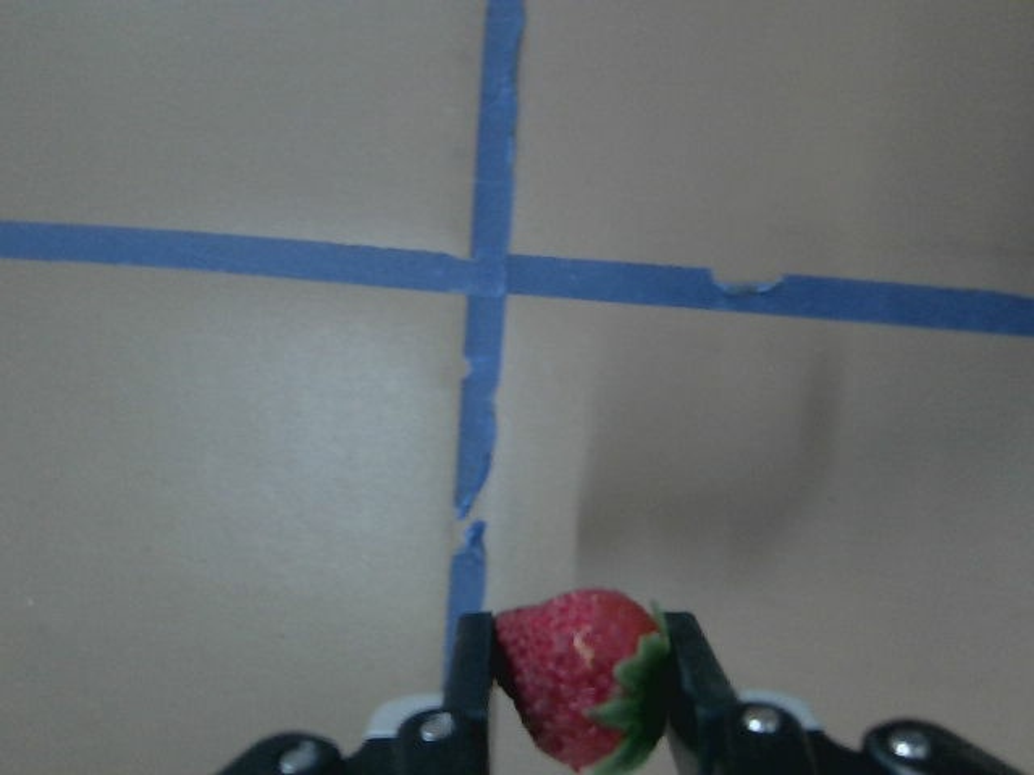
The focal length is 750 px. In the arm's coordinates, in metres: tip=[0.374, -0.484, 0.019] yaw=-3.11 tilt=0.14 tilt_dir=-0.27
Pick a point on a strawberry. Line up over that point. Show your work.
Strawberry: at (584, 654)
Where the gripper would land: (576, 659)
Offset right in the picture ≈ 0.004 m
Offset up in the picture ≈ 0.015 m
Picture right, in the arm's axes = (cos(yaw), sin(yaw)) = (cos(-3.11), sin(-3.11)) = (-1.000, -0.032)
Picture up, in the arm's axes = (-sin(yaw), cos(yaw)) = (0.032, -1.000)
Move = offset right · picture right + offset up · picture up = 0.004 · (-1.000, -0.032) + 0.015 · (0.032, -1.000) = (-0.004, -0.015) m
New position = tip + move = (0.374, -0.484) + (-0.004, -0.015) = (0.370, -0.499) m
Length of the move = √((-0.004)² + (-0.015)²) = 0.016 m
Lined up before the move (within 0.02 m)? 0.016 < 0.02, so yes
